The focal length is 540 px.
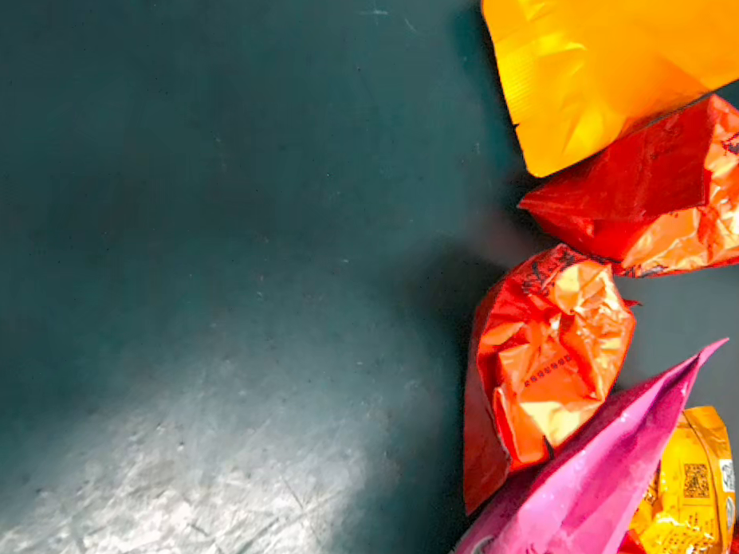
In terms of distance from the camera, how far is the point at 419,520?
0.18 m

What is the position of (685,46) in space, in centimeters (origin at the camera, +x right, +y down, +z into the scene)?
(10.3, -7.0, 17.4)

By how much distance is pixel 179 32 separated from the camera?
0.13m

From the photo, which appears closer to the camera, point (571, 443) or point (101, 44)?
point (101, 44)

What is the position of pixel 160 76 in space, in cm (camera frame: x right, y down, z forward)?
(-4.8, -4.3, 13.2)

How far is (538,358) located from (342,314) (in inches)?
2.38

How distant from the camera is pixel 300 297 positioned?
0.15 meters

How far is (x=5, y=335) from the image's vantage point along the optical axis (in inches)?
4.83

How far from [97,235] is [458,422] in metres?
0.12

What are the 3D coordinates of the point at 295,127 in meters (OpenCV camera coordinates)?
(-0.019, -0.037, 0.147)

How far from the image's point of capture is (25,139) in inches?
4.80

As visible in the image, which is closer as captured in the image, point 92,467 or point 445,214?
point 92,467

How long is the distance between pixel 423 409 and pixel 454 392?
0.01 metres

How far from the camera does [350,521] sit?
16.5 cm

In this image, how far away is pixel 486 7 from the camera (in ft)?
0.54

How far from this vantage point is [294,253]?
150 millimetres

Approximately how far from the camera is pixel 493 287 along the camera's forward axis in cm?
16.7

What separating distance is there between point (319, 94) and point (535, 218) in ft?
0.27

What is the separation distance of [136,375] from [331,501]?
6.7 centimetres

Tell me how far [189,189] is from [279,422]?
0.208 feet
